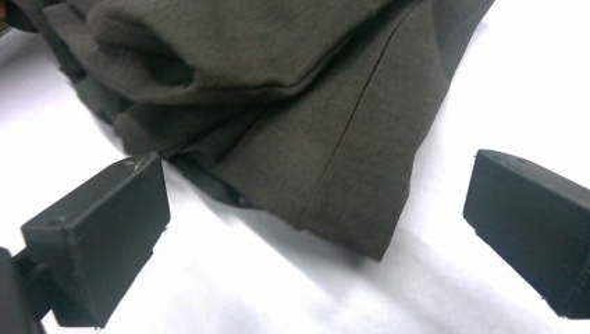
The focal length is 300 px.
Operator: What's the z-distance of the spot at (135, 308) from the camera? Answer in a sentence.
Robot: It's roughly 0.150 m from the lens.
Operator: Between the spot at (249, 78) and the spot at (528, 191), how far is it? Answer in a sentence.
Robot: That's roughly 0.106 m.
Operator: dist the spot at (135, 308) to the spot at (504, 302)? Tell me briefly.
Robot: 0.166 m or so.
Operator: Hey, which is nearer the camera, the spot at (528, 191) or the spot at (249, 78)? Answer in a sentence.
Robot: That would be the spot at (528, 191).
